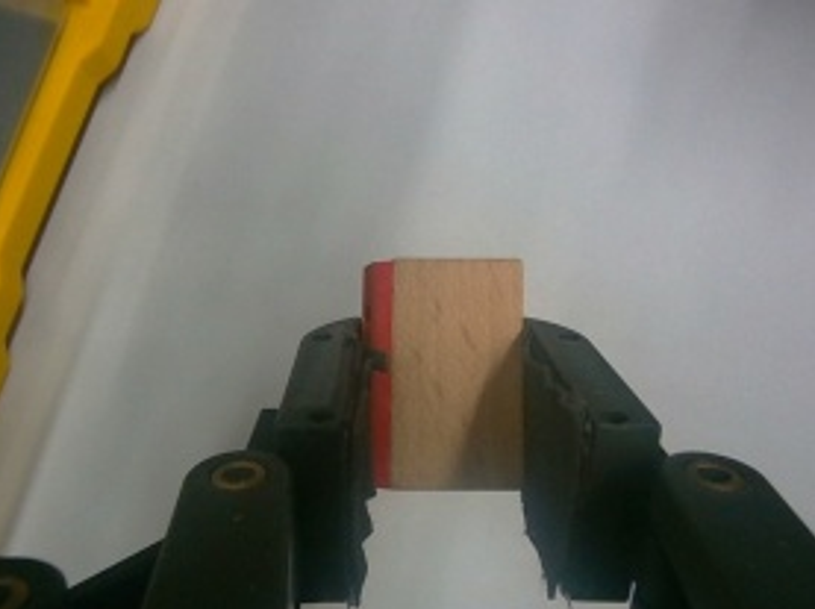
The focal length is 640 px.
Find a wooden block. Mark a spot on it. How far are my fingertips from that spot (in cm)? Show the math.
Where the fingertips would meet: pixel (434, 395), depth ≈ 11.4 cm
Wooden block: pixel (454, 307), depth ≈ 8.7 cm
Ahead = object depth - fingertip depth = 8.7 - 11.4 = -2.7 cm
Right of the fingertips ≈ 0.1 cm
Down from the fingertips ≈ -1.4 cm
Total distance = √(ahead² + right² + down²) = √((-2.7)² + 0.1² + (-1.4)²) = 3.0 cm
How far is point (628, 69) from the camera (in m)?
0.242
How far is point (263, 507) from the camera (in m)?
0.065
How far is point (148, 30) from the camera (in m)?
0.255
